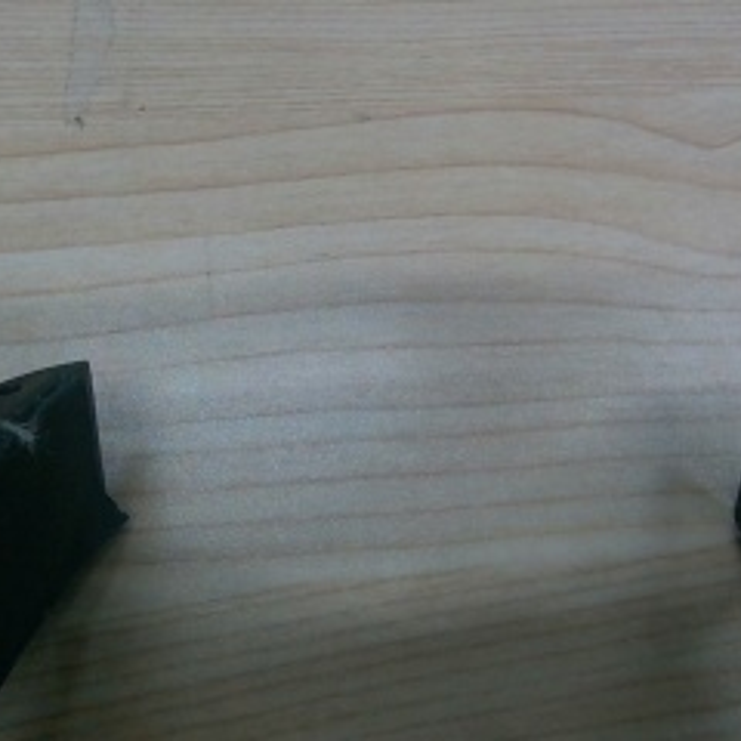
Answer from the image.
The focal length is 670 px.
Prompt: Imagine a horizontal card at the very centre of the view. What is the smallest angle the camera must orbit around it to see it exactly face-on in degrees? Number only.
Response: 25

